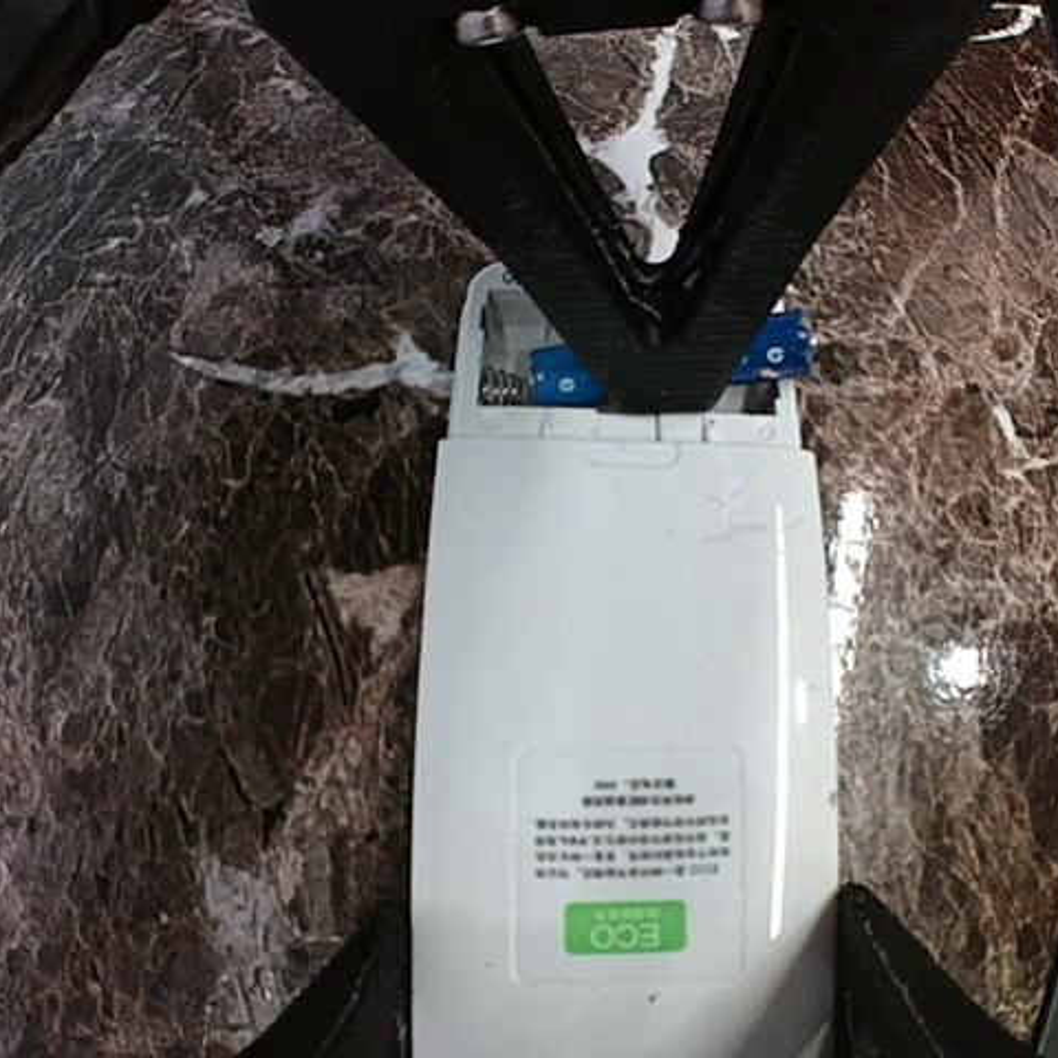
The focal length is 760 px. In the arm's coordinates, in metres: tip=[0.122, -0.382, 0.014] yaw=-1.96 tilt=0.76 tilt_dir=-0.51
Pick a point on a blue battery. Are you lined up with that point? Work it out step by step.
Blue battery: pixel (785, 351)
Spot straight below the gripper: (625, 932)
Offset right in the image ≈ 0.023 m
Offset up in the image ≈ 0.079 m
Image right, in the arm's axes = (cos(yaw), sin(yaw)) = (cos(-1.96), sin(-1.96)) = (-0.379, -0.925)
Image up, in the arm's axes = (-sin(yaw), cos(yaw)) = (0.925, -0.379)
Move = offset right × image right + offset up × image up = 0.023 × (-0.379, -0.925) + 0.079 × (0.925, -0.379) = (0.064, -0.051) m
Goal = tip + move = (0.122, -0.382) + (0.064, -0.051) = (0.186, -0.433) m
Length of the move = √(0.064² + (-0.051)²) = 0.082 m
Lined up (within 0.02 m)? 0.082 ≥ 0.02, so no
